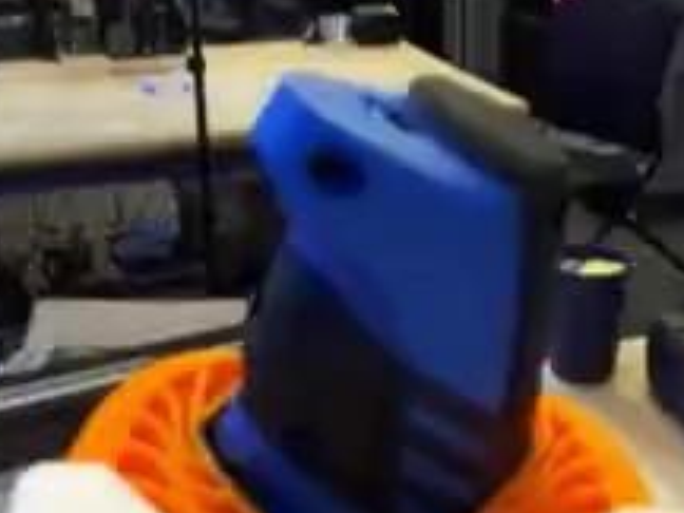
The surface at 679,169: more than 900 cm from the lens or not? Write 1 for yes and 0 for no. 0
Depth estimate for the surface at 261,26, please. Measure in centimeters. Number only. 431.1
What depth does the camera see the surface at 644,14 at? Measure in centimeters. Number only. 274.2
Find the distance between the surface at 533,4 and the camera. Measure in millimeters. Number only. 4302
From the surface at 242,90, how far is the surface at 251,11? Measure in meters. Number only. 1.904
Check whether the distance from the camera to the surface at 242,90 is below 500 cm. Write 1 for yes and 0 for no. 1
